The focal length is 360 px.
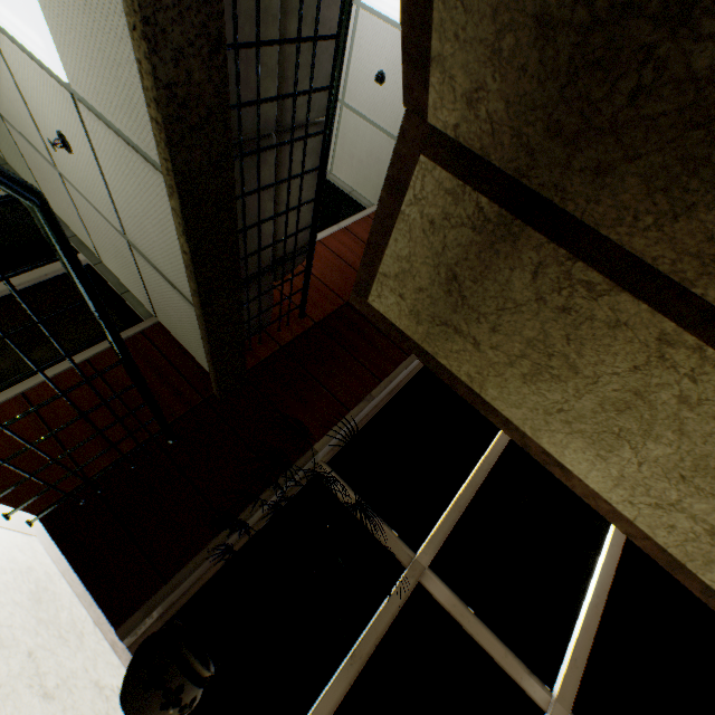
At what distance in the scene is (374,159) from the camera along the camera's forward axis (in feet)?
16.4

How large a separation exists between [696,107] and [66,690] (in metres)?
3.41

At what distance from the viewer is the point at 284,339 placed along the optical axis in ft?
12.4

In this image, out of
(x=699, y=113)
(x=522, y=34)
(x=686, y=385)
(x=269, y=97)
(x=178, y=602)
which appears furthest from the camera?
(x=178, y=602)

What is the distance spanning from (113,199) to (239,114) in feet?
4.22

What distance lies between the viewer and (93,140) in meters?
2.11

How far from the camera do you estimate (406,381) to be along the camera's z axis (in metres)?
4.02

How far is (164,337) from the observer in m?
3.48

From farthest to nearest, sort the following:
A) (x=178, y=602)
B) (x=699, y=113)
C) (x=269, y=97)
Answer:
(x=178, y=602)
(x=269, y=97)
(x=699, y=113)

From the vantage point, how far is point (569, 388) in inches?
116

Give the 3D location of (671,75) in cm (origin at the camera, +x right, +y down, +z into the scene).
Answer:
(118, -106, 134)

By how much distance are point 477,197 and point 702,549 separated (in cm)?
339

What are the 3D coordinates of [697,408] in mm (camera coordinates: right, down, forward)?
(2269, 339, 2385)

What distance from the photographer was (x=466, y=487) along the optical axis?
11.3 feet

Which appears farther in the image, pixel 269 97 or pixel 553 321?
pixel 553 321

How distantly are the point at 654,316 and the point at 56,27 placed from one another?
3562mm

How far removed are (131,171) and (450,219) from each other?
2.16 meters

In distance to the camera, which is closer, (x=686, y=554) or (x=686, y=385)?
(x=686, y=385)

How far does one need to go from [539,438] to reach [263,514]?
264 cm

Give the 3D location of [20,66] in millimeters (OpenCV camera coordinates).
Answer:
(-2103, -1817, 2232)

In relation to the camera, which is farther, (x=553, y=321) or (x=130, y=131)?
(x=553, y=321)

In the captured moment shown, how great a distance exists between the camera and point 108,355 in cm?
326

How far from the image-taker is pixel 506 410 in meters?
3.54
